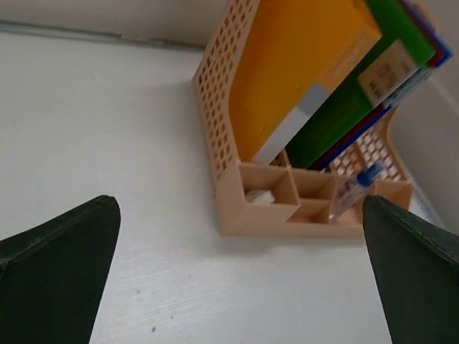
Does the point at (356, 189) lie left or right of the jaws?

Right.

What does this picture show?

A beige perforated desk organizer holding yellow and green books or folders stands on a pale surface, with a blue-topped item in one of its small compartments and dark gripper fingers at the edges of the view.

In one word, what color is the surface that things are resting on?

White

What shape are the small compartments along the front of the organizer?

The small compartments are roughly rectangular.

